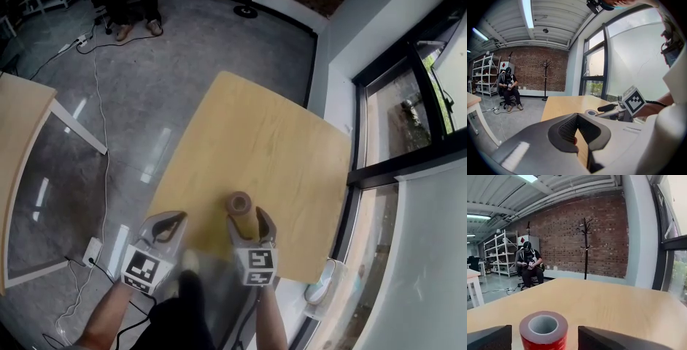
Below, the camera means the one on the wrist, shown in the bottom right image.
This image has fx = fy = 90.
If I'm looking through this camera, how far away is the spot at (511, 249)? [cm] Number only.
370.6
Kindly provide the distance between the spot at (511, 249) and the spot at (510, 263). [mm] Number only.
884
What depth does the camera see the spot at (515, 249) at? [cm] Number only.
361.7
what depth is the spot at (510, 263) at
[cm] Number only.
322.9
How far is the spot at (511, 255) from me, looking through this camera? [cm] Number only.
363.3
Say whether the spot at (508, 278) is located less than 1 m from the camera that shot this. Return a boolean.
False
